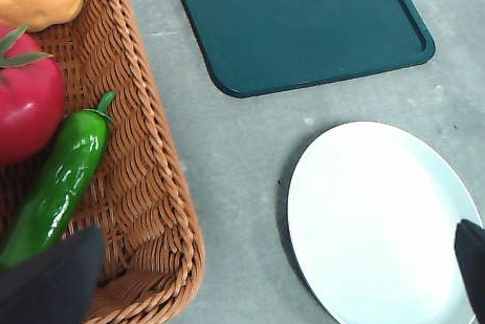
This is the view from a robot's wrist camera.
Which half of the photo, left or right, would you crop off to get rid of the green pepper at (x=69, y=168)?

left

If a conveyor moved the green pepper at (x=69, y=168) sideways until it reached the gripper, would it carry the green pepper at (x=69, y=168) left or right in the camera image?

right

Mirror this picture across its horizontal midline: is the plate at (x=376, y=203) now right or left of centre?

right

